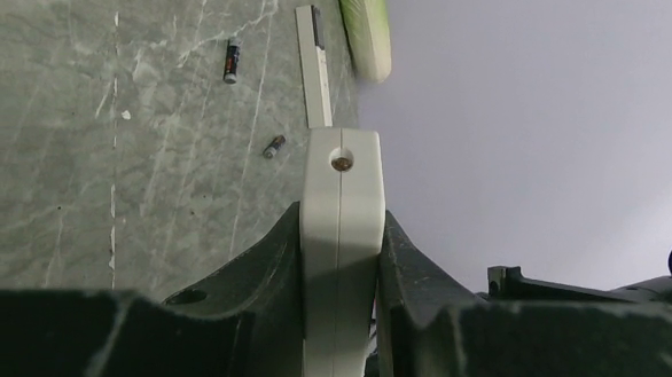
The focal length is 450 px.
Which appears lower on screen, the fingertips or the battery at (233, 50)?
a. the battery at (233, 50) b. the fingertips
b. the fingertips
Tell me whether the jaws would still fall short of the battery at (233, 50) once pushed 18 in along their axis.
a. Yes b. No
b. No
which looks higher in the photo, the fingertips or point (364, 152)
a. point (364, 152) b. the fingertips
a. point (364, 152)
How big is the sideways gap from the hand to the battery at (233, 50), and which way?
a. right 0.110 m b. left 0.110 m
b. left 0.110 m
